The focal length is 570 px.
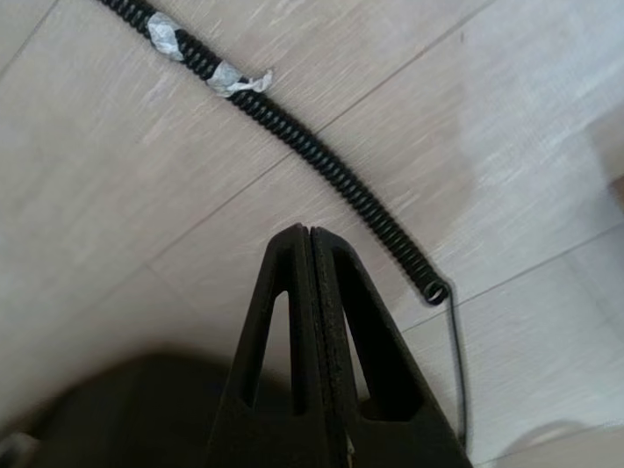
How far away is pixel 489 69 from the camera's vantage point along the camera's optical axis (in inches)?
16.58

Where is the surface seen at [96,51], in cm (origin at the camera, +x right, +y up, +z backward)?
(-17.3, 14.5, -44.7)

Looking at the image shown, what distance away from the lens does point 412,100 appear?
43.9 centimetres

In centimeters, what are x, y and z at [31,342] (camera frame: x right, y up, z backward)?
(-32.8, -12.6, -62.8)

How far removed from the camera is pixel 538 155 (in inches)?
17.66

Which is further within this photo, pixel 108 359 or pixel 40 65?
pixel 108 359

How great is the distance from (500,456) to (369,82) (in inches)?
16.87

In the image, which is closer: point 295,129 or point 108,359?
point 295,129

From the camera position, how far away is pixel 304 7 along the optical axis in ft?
1.36

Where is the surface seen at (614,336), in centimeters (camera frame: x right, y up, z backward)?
(26.7, -9.2, -52.5)

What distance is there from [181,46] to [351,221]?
0.649 ft

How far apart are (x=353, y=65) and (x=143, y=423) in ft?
1.10

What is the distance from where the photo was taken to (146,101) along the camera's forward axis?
18.26 inches

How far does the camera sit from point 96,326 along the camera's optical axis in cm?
59.9

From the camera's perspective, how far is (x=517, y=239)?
487 millimetres

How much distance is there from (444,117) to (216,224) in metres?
0.21

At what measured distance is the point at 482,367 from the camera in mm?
563

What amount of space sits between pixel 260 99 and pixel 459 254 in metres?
0.21

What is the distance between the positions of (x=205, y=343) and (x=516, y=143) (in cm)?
35.0

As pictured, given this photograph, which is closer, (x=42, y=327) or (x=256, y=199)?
(x=256, y=199)

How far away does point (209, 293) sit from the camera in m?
0.56
